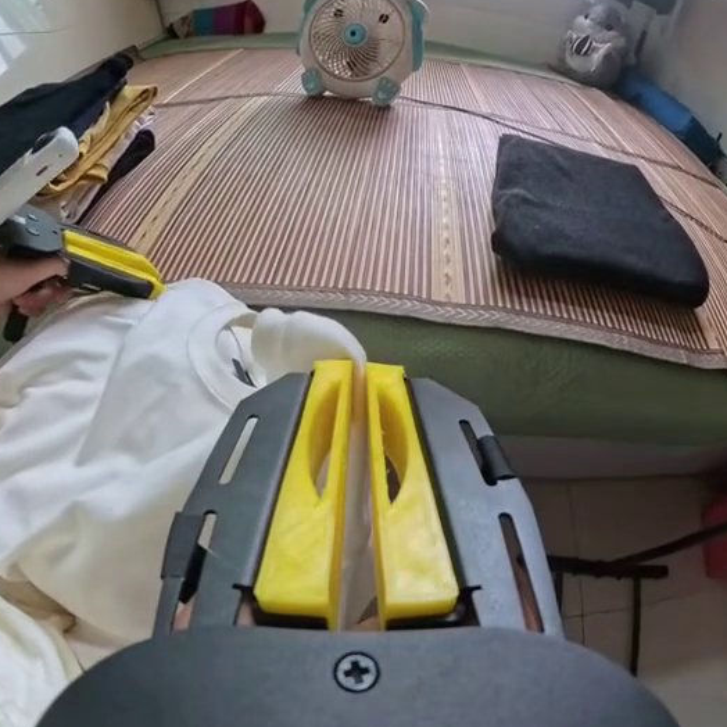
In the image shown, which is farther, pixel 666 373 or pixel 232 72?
pixel 232 72

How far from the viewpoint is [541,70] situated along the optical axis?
4.379 ft

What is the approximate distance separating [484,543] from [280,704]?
4.5cm

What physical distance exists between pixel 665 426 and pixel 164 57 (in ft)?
7.026

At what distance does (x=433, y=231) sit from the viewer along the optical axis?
0.545m

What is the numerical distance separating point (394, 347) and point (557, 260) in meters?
0.244

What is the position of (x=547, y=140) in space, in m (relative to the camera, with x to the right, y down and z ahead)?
(0.437, -0.537, 0.787)

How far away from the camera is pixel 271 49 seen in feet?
4.154

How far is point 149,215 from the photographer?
1.789 feet

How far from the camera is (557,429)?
0.477 meters

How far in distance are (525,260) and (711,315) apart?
0.364m

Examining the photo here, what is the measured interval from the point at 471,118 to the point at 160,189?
2.352 feet

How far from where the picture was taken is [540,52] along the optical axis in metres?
1.379

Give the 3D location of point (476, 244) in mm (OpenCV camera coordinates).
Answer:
(160, -170, 527)

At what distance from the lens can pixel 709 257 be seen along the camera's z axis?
571mm

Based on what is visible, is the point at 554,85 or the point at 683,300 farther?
the point at 554,85

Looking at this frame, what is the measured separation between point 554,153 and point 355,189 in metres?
0.383

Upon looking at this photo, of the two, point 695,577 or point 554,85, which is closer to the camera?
point 695,577

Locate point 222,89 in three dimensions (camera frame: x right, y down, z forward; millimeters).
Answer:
(-406, -787, 921)

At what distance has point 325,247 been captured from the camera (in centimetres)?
51.3

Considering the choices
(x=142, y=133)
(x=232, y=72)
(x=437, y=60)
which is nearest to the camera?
(x=142, y=133)

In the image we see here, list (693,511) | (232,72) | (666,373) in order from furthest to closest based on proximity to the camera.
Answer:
(232,72), (693,511), (666,373)

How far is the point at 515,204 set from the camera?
1.683ft
